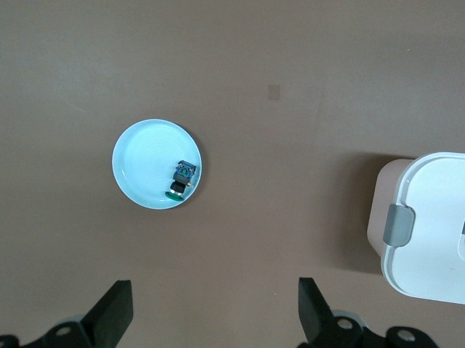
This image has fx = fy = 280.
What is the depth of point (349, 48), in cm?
53.0
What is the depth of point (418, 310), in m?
0.61
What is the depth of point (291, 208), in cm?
59.0
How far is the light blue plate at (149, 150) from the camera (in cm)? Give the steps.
Physical span ≈ 18.6 cm
Opposite edges: (124, 131), (189, 196)
Apparent span = √((189 − 124)² + (196 − 131)²) = 92 px
Depth = focal length × physical span ÷ apparent span = 280 × 18.6 ÷ 92 = 56.6 cm
